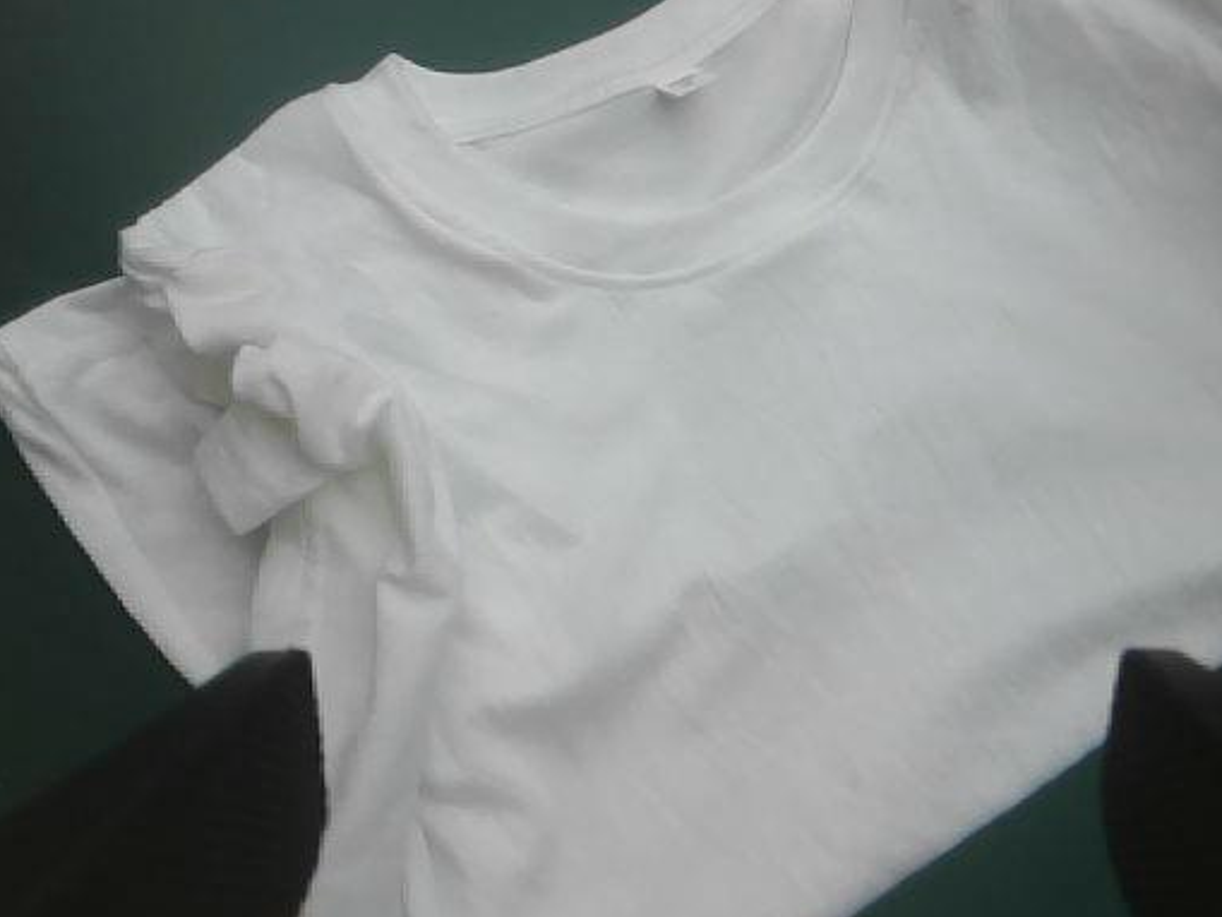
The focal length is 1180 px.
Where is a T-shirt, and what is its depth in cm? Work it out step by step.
Location: (714, 409)
Edges: (545, 57), (1029, 791)
Size in the image = √((1029 - 545)² + (791 - 57)²) = 879 px
Physical size ≈ 26.8 cm
Depth = focal length · physical size / size in the image = 1180 · 26.8 / 879 = 36.0 cm
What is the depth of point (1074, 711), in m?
0.363
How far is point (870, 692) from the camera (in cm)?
35.3
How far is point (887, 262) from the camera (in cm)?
37.9
